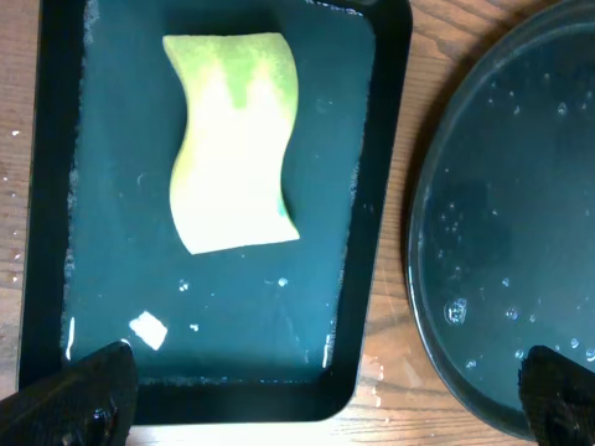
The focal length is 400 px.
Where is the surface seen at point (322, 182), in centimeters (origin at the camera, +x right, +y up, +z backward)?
(1.7, 2.7, -26.9)

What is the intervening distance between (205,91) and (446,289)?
0.22 m

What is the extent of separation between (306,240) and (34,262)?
0.15 m

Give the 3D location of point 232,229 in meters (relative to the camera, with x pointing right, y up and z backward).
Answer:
(-0.037, -0.004, -0.233)

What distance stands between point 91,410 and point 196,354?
0.639 feet

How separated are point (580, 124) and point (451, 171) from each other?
0.12 m

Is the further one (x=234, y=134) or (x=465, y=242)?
(x=465, y=242)

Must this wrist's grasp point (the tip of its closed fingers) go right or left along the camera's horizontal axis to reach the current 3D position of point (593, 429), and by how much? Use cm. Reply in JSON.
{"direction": "right", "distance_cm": 4.6}

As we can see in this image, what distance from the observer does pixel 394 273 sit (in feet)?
0.95

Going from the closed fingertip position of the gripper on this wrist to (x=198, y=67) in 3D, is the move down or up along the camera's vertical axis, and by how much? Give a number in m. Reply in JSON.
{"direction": "up", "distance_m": 0.115}

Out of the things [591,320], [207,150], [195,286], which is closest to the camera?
[207,150]

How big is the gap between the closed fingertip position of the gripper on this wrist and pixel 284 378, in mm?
203

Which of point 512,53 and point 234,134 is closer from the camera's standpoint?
point 234,134

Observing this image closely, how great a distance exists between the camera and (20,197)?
0.786 ft

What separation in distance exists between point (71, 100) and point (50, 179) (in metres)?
0.04

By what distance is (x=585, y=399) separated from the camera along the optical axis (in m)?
0.07

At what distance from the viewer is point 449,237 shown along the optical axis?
28.9cm

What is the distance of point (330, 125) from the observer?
264mm

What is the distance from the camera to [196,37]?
0.21m

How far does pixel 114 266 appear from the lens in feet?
0.82

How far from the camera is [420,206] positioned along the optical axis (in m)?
0.28

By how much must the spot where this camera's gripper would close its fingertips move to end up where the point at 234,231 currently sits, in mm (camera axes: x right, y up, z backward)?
(-42, 29, -138)

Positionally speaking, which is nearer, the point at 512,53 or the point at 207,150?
the point at 207,150

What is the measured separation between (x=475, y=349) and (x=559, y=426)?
254 mm

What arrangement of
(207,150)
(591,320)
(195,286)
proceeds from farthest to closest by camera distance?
(591,320) → (195,286) → (207,150)

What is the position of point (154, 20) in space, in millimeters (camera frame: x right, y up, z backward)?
(-82, 116, -236)

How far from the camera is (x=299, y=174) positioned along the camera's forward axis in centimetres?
26.5
